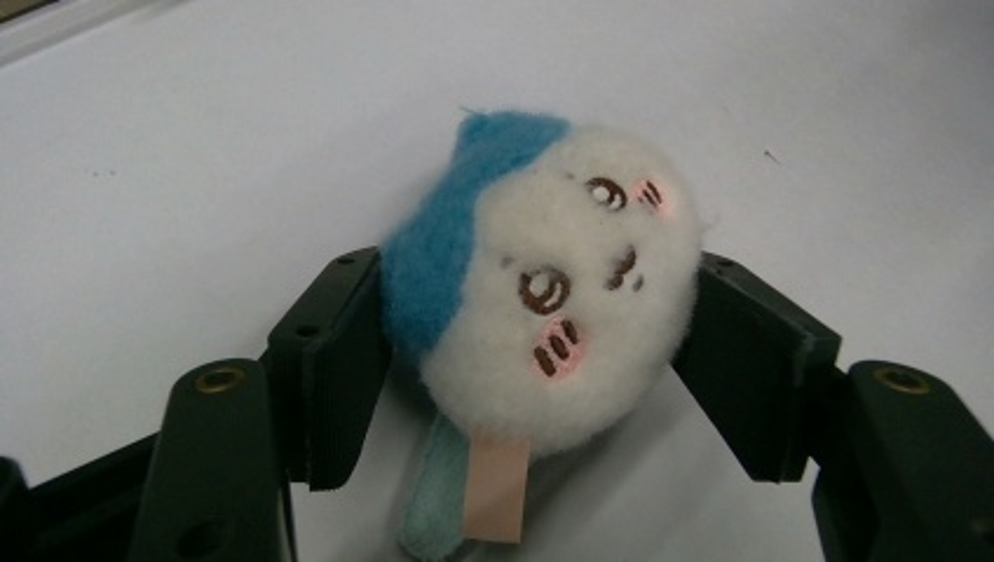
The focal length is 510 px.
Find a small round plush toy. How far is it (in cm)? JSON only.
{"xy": [542, 254], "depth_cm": 7.2}
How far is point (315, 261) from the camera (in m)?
0.12
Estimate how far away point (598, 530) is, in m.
0.10
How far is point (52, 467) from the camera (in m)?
0.10
